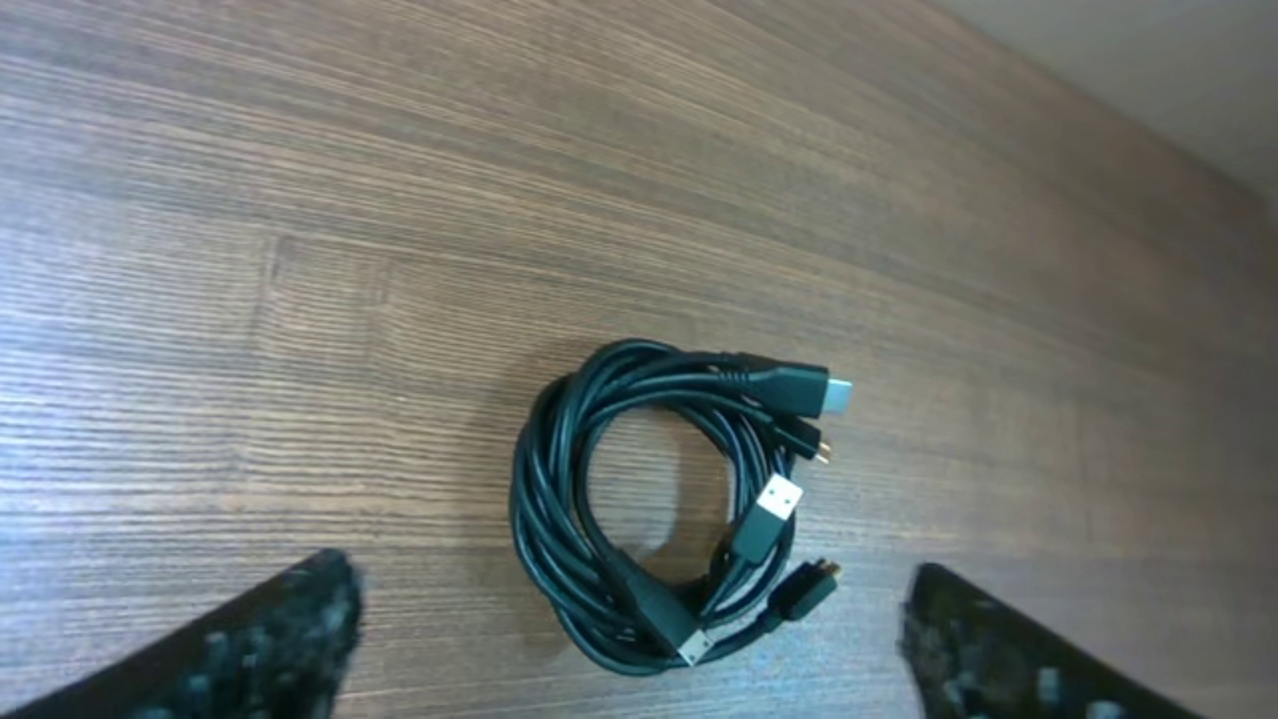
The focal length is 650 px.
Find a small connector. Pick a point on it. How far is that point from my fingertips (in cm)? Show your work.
Where the fingertips would meet: pixel (633, 590), depth ≈ 9.5 cm
Small connector: pixel (809, 586), depth ≈ 22.2 cm
Forward = object depth - fingertip depth = 22.2 - 9.5 = 12.7 cm
Right of the fingertips ≈ 5.9 cm
Down from the fingertips ≈ 4.4 cm
Straight-line distance = sqrt(forward^2 + right^2 + down^2) = sqrt(12.7^2 + 5.9^2 + 4.4^2) = 14.7 cm
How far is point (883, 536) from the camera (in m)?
0.326
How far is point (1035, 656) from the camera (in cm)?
6.7
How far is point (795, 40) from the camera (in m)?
0.384
